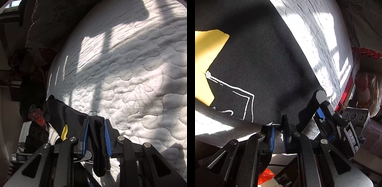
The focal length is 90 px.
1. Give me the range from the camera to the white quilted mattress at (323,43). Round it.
6 in
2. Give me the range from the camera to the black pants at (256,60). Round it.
3 in
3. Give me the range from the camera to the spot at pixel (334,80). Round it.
9 in
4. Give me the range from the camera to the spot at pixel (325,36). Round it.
6 in
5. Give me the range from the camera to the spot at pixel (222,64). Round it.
2 in
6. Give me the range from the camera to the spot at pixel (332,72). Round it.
8 in
